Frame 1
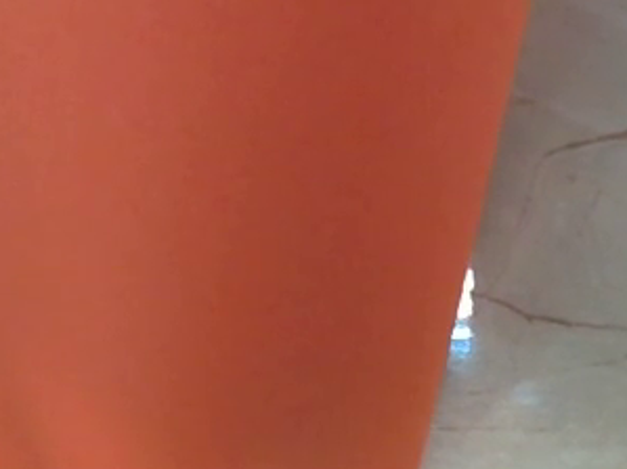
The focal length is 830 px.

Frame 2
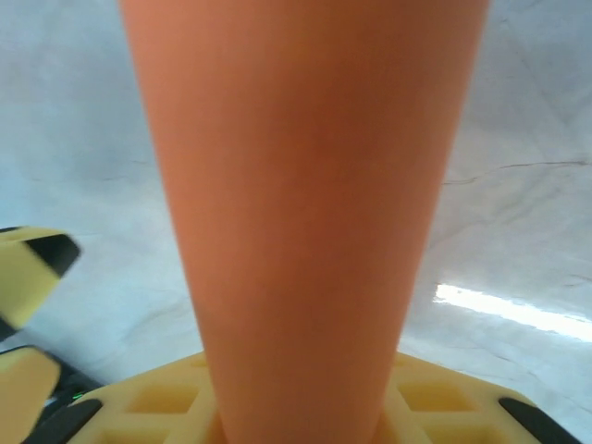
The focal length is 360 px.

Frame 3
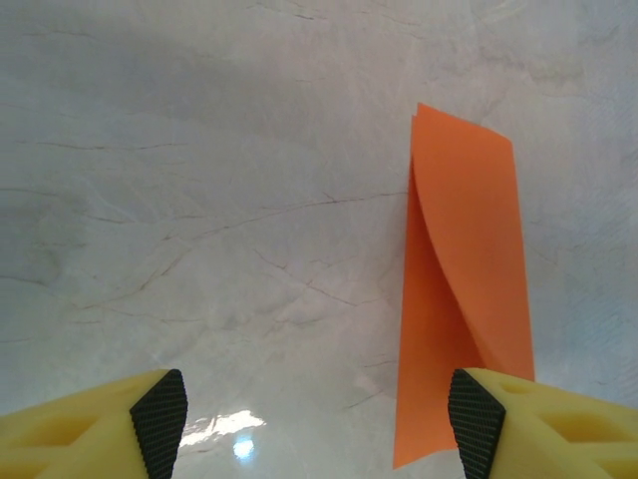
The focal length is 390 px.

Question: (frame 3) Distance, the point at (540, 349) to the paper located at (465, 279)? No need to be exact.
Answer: The distance is about 12 cm.

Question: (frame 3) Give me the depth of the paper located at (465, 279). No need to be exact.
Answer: Estimated at 24 cm.

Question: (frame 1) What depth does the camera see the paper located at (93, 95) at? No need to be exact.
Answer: Depth: 7 cm.

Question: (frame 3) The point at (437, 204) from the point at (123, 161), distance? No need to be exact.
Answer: ~16 cm

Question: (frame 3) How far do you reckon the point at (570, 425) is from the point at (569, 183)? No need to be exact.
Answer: My estimate is 31 cm.

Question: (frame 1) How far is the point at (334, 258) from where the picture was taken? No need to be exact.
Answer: 7 cm or so.

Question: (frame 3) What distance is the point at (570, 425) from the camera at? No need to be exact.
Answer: Looks like 7 cm.

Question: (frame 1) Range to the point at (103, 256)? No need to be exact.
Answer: The depth is 8 cm.

